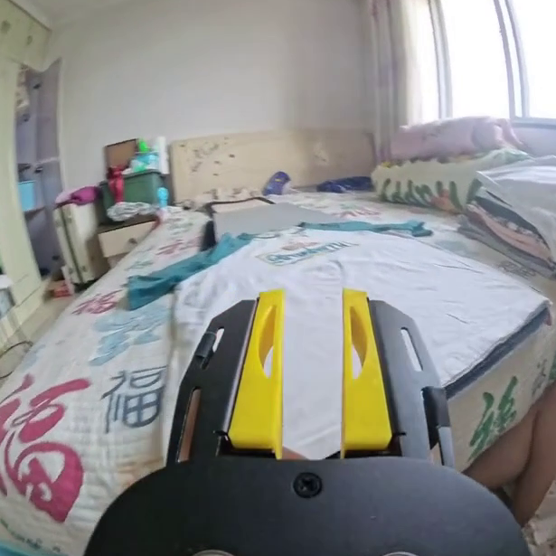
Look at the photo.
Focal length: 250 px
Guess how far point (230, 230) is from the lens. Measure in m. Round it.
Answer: I'd estimate 1.2m.
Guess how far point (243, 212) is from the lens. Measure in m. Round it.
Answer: I'd estimate 1.8m.
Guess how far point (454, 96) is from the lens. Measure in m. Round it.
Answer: I'd estimate 1.9m.
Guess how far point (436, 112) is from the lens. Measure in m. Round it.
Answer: I'd estimate 2.0m.
